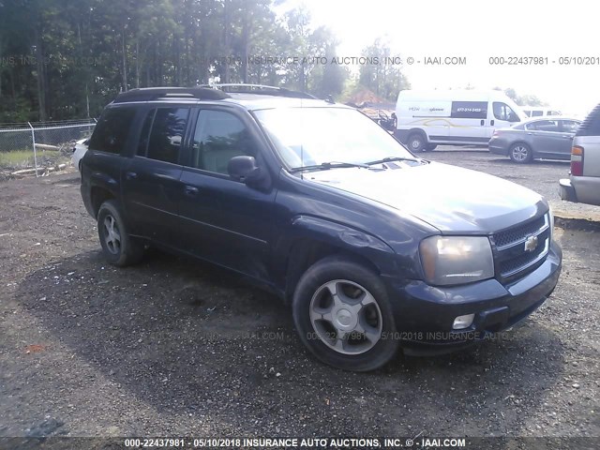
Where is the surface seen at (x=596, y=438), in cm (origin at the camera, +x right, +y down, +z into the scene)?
(162, 116, 280)

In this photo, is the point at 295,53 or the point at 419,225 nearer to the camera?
the point at 419,225

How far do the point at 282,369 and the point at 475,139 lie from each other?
17.8 meters

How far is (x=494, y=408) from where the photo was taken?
307 centimetres

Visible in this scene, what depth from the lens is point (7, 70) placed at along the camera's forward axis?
121 ft

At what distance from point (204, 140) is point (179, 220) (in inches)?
30.2

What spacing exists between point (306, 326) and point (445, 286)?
40.8 inches

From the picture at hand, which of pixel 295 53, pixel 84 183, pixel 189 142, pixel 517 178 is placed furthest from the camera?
pixel 295 53

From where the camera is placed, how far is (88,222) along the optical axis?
8.11 metres

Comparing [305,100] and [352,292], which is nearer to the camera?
[352,292]

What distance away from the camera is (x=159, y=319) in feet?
14.4

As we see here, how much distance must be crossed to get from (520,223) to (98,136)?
4603mm

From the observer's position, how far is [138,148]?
5.21 metres

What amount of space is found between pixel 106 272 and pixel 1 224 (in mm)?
3819

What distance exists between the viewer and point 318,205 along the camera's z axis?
3.54 meters

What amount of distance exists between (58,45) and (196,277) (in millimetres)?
36364

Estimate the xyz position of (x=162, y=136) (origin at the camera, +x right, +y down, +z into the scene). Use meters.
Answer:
(-1.32, -0.85, 4.95)

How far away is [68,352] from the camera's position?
386 cm

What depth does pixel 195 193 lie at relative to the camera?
4434 millimetres

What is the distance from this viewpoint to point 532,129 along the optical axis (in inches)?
642

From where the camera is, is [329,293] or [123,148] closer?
[329,293]

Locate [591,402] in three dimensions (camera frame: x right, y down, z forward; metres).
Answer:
(1.76, 1.07, 3.11)

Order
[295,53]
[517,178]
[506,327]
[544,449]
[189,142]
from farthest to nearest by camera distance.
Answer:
[295,53] → [517,178] → [189,142] → [506,327] → [544,449]
